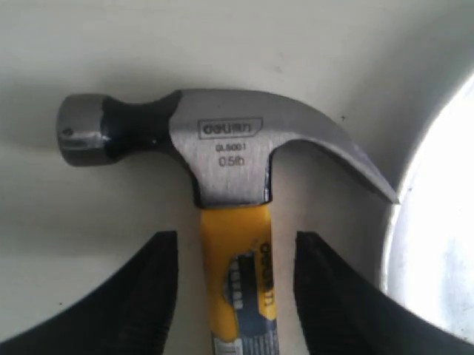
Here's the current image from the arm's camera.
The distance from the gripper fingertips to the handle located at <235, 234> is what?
I estimate 0.3 in.
